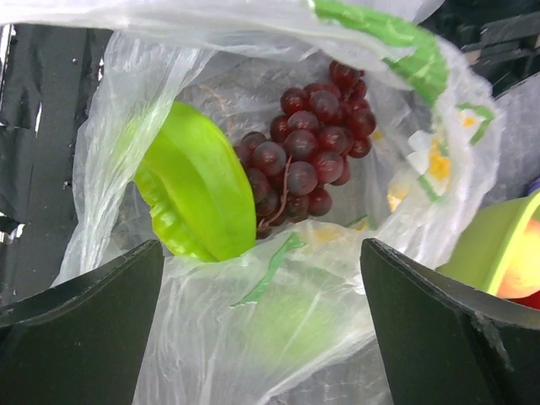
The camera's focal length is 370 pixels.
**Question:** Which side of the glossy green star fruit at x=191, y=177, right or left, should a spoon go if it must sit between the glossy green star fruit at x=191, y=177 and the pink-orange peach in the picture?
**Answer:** right

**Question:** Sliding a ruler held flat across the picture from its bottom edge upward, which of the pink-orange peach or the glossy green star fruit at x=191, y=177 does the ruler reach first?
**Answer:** the pink-orange peach

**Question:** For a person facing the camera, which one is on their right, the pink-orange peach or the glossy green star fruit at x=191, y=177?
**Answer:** the glossy green star fruit

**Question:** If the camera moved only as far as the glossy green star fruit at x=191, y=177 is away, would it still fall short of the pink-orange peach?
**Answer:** yes

